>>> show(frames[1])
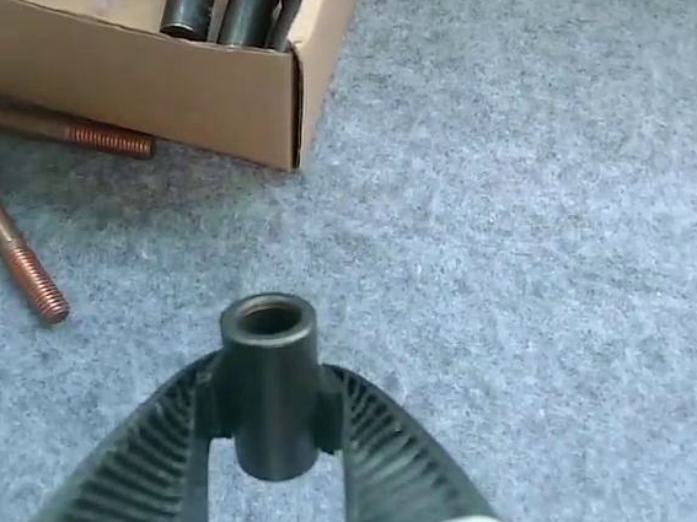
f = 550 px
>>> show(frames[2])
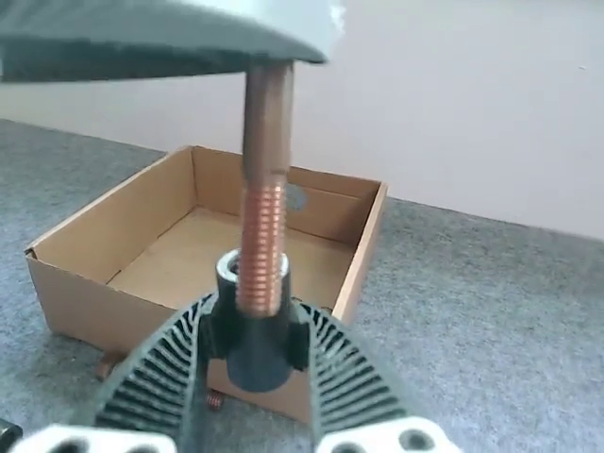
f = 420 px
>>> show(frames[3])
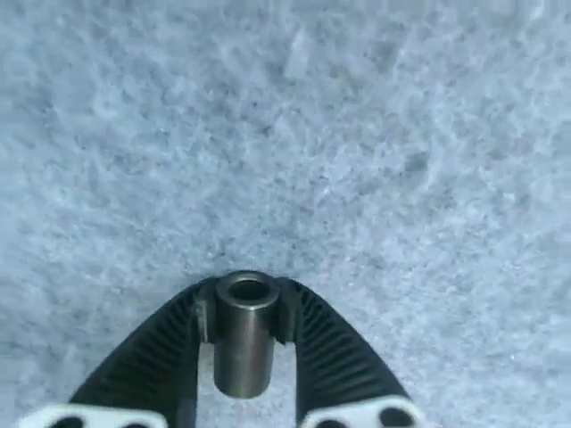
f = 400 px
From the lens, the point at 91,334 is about 134 millimetres away.
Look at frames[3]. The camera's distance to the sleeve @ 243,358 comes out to 114 millimetres.
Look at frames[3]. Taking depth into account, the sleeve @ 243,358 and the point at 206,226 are 39 millimetres apart.
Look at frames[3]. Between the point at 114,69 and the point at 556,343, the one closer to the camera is the point at 114,69.
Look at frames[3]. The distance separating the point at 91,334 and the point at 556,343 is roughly 152 millimetres.
